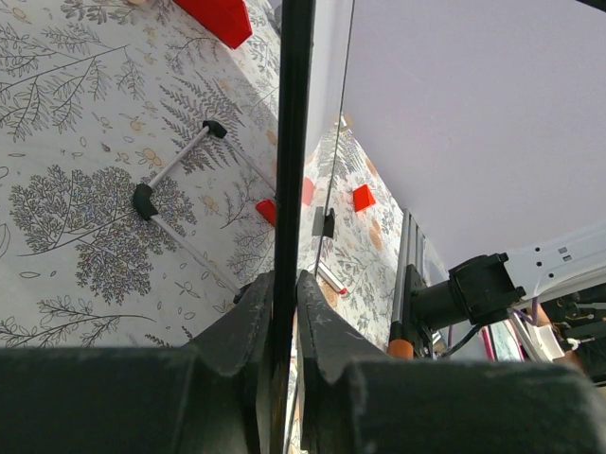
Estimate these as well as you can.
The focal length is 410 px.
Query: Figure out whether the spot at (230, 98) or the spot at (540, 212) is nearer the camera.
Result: The spot at (230, 98)
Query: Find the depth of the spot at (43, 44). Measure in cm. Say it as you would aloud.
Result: Twenty-six centimetres
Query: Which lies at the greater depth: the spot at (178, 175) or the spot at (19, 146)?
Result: The spot at (178, 175)
